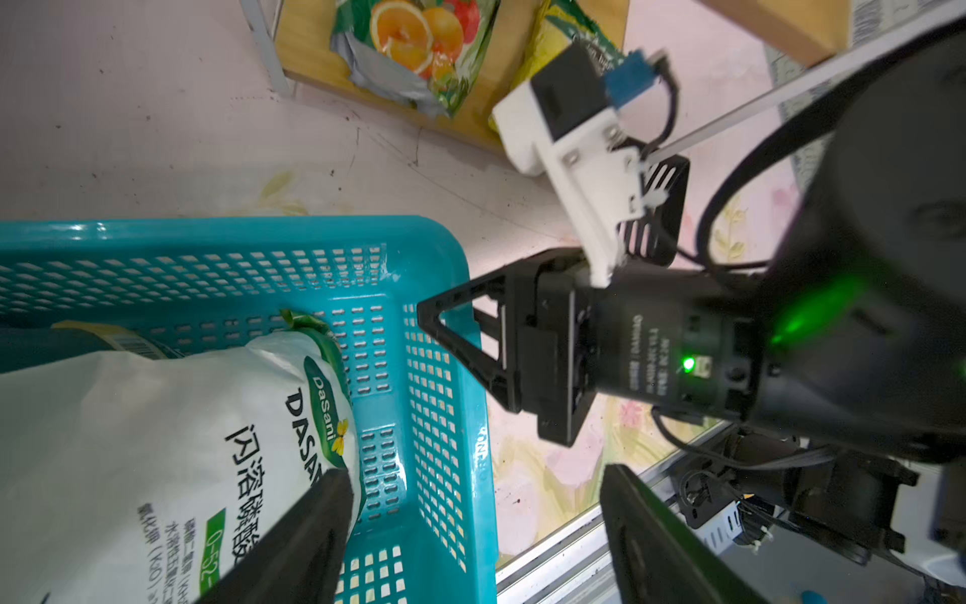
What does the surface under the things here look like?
pale pinkish with a floral pattern
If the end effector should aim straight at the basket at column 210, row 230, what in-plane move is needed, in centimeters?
left by 13.5 centimeters, up by 3.8 centimeters
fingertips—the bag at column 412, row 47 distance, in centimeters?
24.1 centimeters
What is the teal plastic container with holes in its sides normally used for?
holding and carrying items
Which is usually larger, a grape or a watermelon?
a watermelon
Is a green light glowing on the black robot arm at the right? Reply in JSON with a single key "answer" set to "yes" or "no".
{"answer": "yes"}
